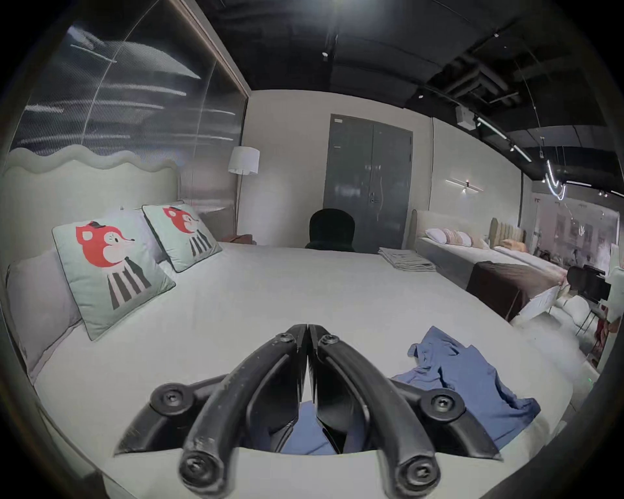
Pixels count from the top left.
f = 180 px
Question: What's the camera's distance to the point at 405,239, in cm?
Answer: approx. 294 centimetres

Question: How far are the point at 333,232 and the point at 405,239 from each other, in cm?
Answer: approx. 173 centimetres

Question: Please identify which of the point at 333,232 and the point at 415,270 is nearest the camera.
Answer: the point at 415,270

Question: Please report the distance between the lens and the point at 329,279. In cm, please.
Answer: approx. 84 centimetres

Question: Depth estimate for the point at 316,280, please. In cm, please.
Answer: approx. 81 centimetres

